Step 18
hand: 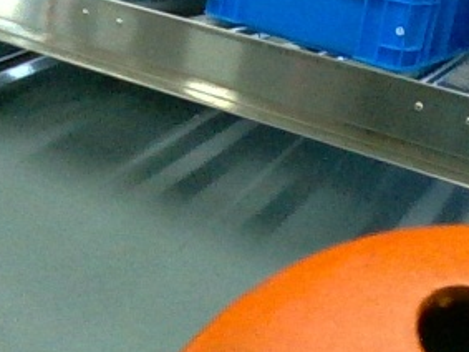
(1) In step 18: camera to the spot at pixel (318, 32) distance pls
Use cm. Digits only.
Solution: 84.0
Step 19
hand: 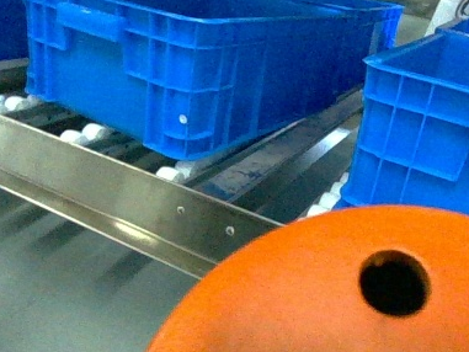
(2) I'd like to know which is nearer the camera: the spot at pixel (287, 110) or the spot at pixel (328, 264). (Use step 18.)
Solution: spot at pixel (328, 264)
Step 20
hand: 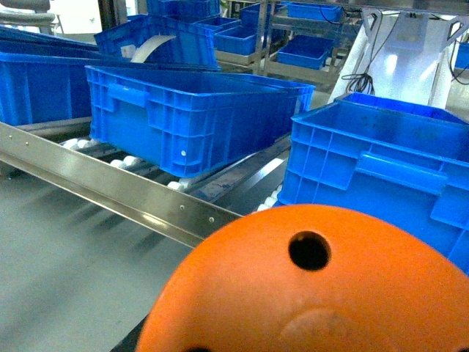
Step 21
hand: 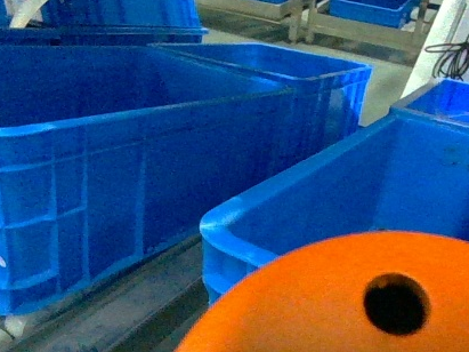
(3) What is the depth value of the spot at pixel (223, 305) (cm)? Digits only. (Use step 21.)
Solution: 9.0
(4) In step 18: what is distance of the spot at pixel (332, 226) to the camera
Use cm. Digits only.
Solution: 112.3
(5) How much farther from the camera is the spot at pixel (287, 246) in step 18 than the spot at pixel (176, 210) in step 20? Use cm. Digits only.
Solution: 56.6
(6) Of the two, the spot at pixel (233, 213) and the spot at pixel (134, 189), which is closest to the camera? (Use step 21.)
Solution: spot at pixel (233, 213)
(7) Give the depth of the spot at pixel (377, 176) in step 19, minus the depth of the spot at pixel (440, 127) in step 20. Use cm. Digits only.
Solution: -24.9
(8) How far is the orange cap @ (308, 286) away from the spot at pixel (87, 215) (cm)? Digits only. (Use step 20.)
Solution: 106.3
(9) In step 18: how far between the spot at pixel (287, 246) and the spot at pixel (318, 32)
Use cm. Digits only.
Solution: 37.5
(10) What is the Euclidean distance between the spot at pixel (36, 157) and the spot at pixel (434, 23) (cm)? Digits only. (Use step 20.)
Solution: 149.7
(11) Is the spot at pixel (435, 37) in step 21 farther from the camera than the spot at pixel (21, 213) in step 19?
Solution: yep
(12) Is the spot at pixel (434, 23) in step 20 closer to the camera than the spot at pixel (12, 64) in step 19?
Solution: nope
